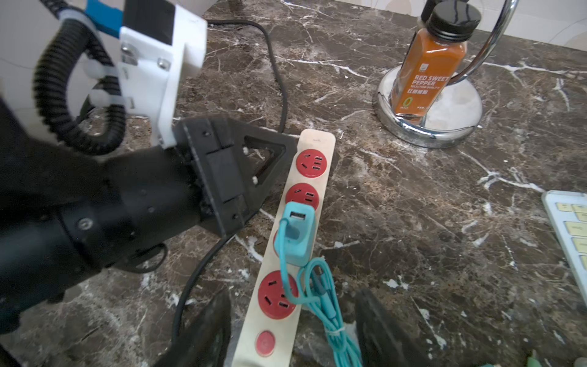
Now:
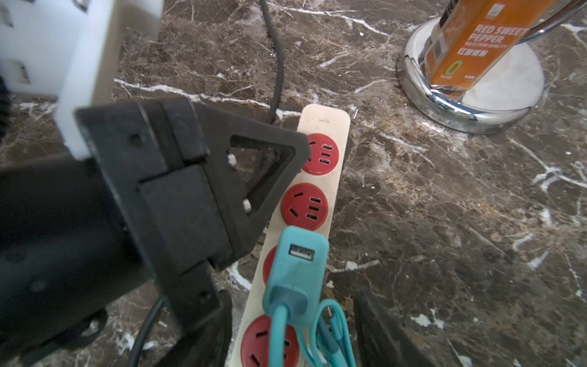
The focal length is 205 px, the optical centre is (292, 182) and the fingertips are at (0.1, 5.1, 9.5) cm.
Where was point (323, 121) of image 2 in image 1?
[316, 140]
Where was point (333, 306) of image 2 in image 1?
[321, 263]
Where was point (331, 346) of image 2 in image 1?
[320, 290]
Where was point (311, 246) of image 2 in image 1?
[303, 212]
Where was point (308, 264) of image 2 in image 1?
[302, 222]
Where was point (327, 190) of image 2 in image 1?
[318, 188]
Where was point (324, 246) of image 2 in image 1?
[311, 212]
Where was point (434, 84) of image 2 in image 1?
[398, 113]
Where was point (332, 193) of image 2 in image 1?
[321, 189]
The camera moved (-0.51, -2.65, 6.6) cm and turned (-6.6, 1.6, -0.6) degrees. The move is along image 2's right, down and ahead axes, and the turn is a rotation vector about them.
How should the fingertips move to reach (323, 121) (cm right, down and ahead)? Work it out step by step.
Match in image 1: (316, 140)
Lens distortion: small
With the camera's turn undone = (316, 140) rotated by (6.6, -1.6, 0.6) degrees = (311, 115)
Disparity in x = 311 - 323 = -12 px
Pixels from centre = 311 - 292 = 19 px
Depth = (focal length · move right - pixels from centre · move ahead) / disparity = (205 · (-0.51) - 19 · 6.6) / (-12) = (-104.55 - 125.4) / (-12) = -229.95 / (-12) = 19.2 cm
Right of the camera ≈ 2.9 cm
Down from the camera ≈ -5.3 cm
Offset = (right, down, depth) - fingertips = (2.9, -5.3, 19.2) - (0.1, 5.1, 9.5) = (2.8, -10.4, 9.7) cm
Would closing now pinch that exact spot? no
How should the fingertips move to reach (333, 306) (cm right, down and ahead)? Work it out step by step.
Match in image 1: (321, 263)
Lens distortion: small
With the camera's turn undone = (321, 263) rotated by (6.6, -1.6, 0.6) degrees = (314, 237)
Disparity in y = 237 - 306 = -69 px
Pixels from centre = 237 - 182 = 55 px
Depth = (focal length · move down - pixels from centre · move ahead) / disparity = (205 · (-2.65) - 55 · 6.6) / (-69) = (-543.25 - 363) / (-69) = -906.25 / (-69) = 13.1 cm
Right of the camera ≈ 2.6 cm
Down from the camera ≈ 7.4 cm
Offset = (right, down, depth) - fingertips = (2.6, 7.4, 13.1) - (0.1, 5.1, 9.5) = (2.5, 2.3, 3.6) cm
Would closing now pinch that exact spot? no
